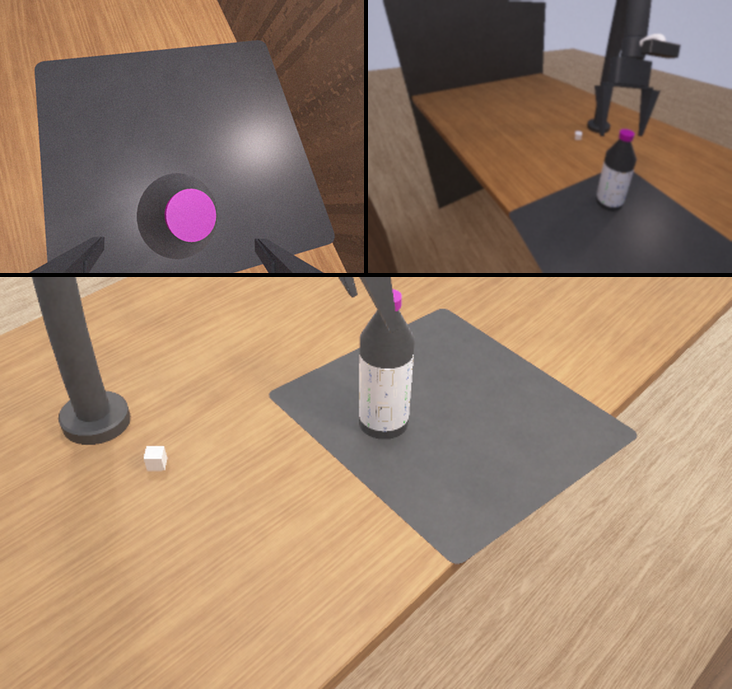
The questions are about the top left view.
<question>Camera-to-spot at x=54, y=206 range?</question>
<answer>About 317 mm</answer>
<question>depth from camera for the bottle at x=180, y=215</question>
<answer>About 145 mm</answer>
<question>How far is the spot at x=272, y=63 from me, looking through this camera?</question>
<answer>About 434 mm</answer>
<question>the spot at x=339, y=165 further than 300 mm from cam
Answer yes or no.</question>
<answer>Yes</answer>
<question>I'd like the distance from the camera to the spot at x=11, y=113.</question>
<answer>About 344 mm</answer>
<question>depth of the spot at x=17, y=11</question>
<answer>About 392 mm</answer>
